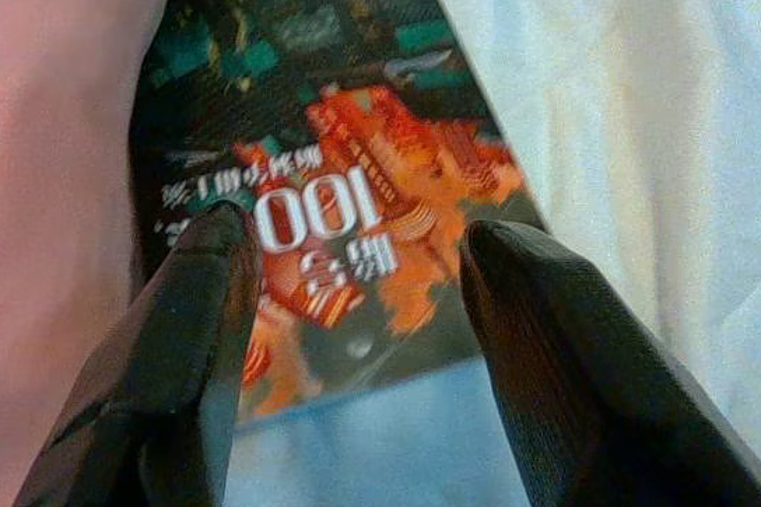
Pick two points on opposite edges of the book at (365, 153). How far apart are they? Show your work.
True size ≈ 14.2 cm
Opposite edges: (139, 227), (490, 113)
Apparent size = √((490 - 139)² + (227 - 113)²) = 369 px
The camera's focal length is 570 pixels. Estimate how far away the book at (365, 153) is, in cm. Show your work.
Distance from the camera = focal length · true size / apparent size = 570 · 14.2 / 369 = 21.9 cm
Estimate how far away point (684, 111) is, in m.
0.214
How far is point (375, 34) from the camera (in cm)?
24.1
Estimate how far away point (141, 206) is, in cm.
21.9
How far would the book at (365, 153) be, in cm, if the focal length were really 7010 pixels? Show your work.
Distance from the camera = focal length · true size / apparent size = 7010 · 14.2 / 369 = 269.8 cm
